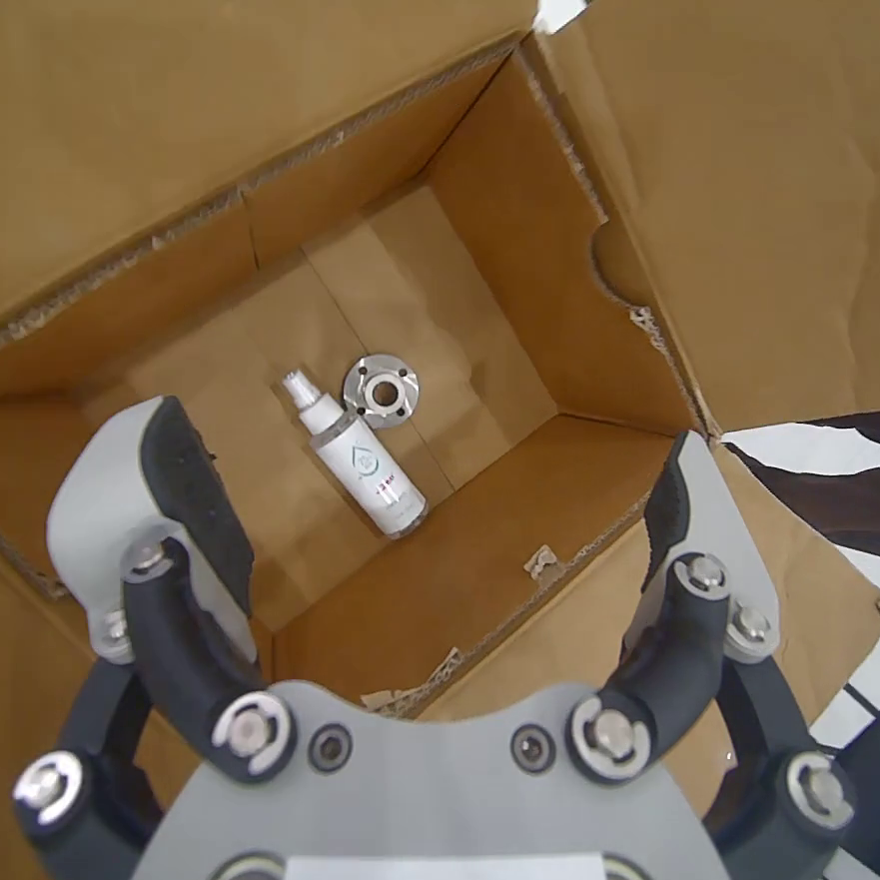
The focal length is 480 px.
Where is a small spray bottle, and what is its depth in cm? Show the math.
Location: (342, 441)
Edges: (287, 374), (415, 526)
Size in pixels = sqrt((415 - 287)^2 + (526 - 374)^2) = 199 px
Actual size: about 13.9 cm
Depth = focal length * actual size / size in pixels = 480 * 13.9 / 199 = 33.5 cm
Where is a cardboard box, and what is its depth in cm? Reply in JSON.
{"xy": [200, 142], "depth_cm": 15.2}
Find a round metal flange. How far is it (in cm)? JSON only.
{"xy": [382, 387], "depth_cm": 35.6}
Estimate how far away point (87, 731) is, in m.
0.072
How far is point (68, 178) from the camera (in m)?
0.133
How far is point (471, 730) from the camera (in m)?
0.060
